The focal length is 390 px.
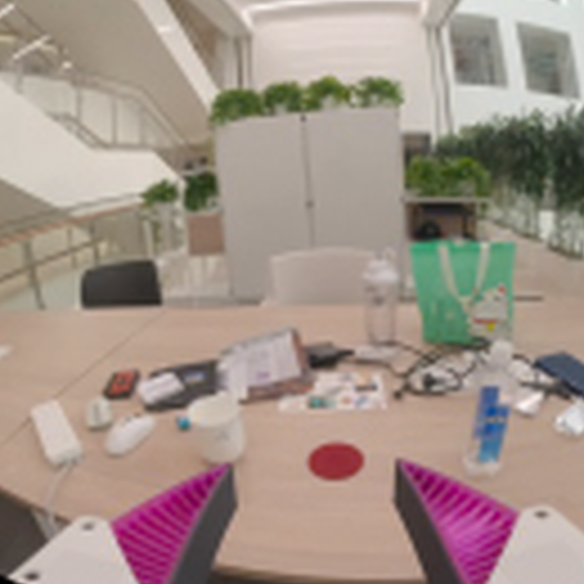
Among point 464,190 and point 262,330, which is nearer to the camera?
point 262,330

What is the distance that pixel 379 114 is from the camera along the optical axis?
292.8 cm

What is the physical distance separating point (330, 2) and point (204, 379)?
28.101 ft

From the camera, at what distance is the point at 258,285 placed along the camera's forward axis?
138.56 inches

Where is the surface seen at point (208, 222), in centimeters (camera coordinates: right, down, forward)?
(-77.5, -65.1, 356.0)

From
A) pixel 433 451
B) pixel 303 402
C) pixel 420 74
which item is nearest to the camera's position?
pixel 433 451

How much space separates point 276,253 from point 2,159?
296.3cm

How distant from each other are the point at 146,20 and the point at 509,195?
5.274 meters

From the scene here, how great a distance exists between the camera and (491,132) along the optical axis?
4.357 m

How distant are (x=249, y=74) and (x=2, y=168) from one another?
6218mm

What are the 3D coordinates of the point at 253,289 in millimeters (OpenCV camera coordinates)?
(-347, -23, 3542)

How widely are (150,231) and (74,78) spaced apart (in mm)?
2726

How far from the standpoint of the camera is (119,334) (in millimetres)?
1251

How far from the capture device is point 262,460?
1.989 feet

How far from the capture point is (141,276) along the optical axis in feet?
6.179

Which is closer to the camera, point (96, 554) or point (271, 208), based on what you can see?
point (96, 554)

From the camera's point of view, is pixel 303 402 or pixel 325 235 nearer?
pixel 303 402

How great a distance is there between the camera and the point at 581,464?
453 millimetres

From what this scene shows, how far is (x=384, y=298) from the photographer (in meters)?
0.928

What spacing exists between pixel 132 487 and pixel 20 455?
303 mm

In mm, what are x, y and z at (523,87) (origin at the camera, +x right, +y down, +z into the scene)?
(4058, -3789, 5421)

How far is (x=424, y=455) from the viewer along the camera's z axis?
0.568 meters

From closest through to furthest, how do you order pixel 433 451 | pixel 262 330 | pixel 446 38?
1. pixel 433 451
2. pixel 262 330
3. pixel 446 38
